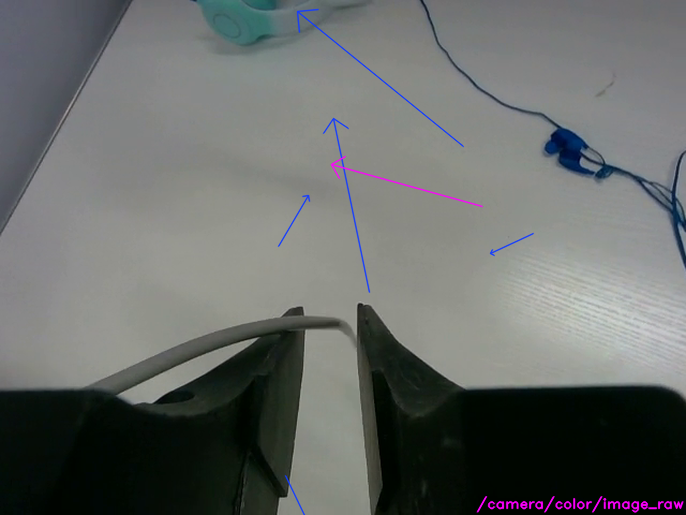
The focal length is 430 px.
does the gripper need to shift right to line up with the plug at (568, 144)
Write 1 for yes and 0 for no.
1
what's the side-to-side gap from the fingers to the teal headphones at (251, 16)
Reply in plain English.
Laterally, the teal headphones at (251, 16) lie away from the gripper tips by 96 mm to the left.
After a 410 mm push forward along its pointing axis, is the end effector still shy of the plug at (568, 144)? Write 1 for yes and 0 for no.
0
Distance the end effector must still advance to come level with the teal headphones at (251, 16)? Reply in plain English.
To be level with the teal headphones at (251, 16), the gripper must still advance 422 mm.
